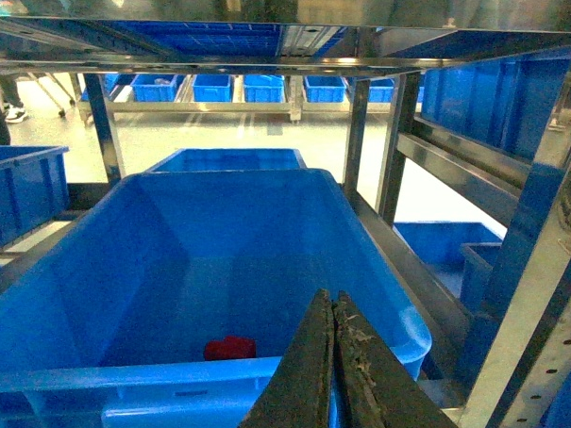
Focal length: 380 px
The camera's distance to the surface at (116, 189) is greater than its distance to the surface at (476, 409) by 12 cm.
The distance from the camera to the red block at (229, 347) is 43 cm.
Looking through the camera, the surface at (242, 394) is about 23 cm away.
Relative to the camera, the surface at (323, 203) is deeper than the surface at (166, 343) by 11 cm.
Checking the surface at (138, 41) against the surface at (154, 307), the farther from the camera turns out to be the surface at (154, 307).
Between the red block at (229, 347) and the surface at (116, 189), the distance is 28 cm.
